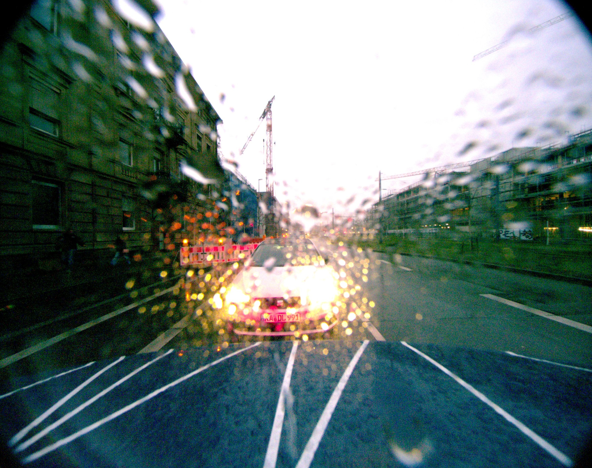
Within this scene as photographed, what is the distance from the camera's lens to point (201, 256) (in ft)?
34.6

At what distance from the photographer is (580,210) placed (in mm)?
34245

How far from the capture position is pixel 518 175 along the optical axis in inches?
1730

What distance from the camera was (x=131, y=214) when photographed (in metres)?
12.1

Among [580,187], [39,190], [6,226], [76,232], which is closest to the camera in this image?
[6,226]

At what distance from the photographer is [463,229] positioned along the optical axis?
51181mm

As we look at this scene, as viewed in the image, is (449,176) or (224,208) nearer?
(224,208)

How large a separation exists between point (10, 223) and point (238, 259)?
7864 millimetres

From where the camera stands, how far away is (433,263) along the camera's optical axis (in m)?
9.89

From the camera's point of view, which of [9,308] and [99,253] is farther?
[99,253]

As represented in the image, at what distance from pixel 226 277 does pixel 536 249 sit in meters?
26.0

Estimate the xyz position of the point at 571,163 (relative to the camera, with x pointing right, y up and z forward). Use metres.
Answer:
(51.31, 13.65, 38.84)

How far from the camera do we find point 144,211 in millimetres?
12608

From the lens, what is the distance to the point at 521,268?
321 inches

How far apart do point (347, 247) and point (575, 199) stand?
167ft

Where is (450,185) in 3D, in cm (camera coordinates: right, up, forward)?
(4707, 1558, 6395)

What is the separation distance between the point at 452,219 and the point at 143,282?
77458 millimetres

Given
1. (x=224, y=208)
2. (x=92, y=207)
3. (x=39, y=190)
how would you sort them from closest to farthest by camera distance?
(x=39, y=190), (x=92, y=207), (x=224, y=208)

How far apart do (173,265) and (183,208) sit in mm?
8251

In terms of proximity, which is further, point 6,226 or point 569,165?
point 569,165

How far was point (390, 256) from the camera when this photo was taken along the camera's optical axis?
1293 centimetres

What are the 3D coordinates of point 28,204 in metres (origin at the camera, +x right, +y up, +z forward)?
(-9.46, 1.11, 7.32)

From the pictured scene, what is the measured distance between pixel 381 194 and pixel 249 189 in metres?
19.8
